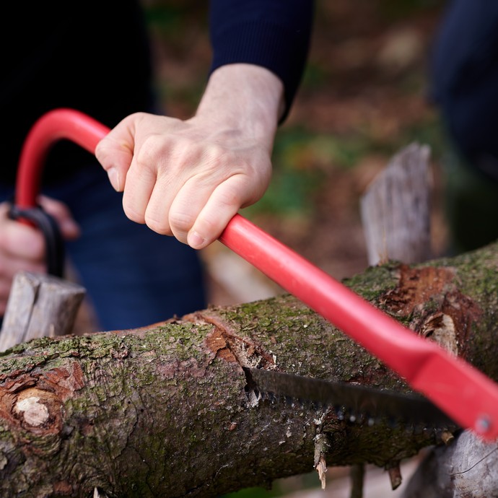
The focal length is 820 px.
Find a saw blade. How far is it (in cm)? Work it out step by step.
Position in the image: (349, 399)
Edges: (247, 376), (456, 425)
Span in the image = √((456 - 247)² + (425 - 376)²) = 215 px
Real span ≈ 16.6 cm
Depth = focal length · real span / span in the image = 820 · 16.6 / 215 = 63.3 cm
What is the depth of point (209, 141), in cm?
63.9
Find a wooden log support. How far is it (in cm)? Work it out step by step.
Position in the image: (399, 208)
Edges: (390, 259), (412, 143)
Span in the image = √((412 - 390)² + (259 - 143)²) = 118 px
Real span ≈ 12.3 cm
Depth = focal length · real span / span in the image = 820 · 12.3 / 118 = 85.5 cm
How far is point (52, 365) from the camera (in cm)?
62.4
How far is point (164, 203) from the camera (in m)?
0.631
